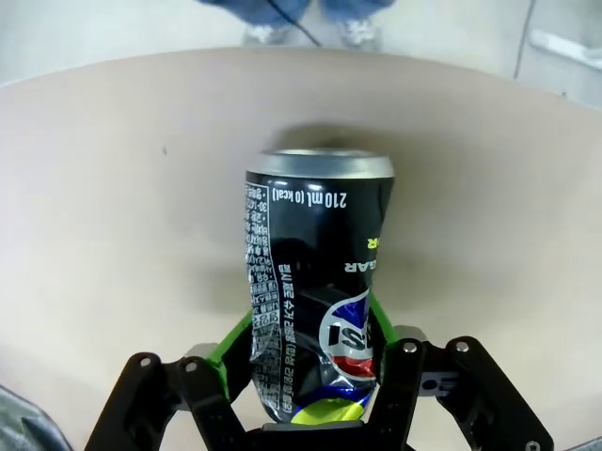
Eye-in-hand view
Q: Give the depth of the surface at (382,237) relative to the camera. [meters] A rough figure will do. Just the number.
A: 0.15
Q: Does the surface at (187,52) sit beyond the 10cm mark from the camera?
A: yes
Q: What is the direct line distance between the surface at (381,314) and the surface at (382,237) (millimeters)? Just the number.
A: 38
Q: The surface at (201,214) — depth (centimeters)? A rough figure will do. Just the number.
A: 15
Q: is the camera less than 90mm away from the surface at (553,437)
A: no
